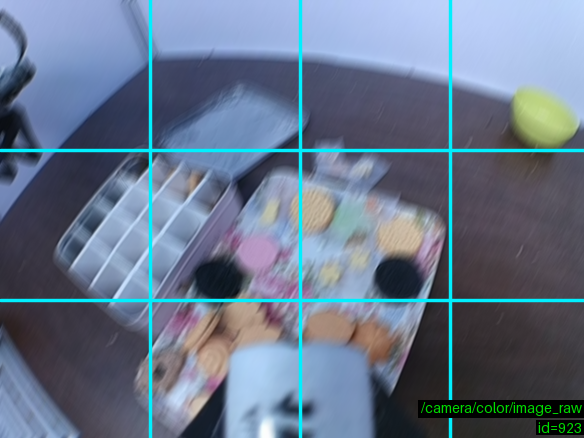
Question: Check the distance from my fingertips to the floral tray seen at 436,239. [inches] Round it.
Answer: around 10in

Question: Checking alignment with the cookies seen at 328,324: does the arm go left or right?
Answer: right

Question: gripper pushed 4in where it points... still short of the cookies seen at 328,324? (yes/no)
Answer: yes

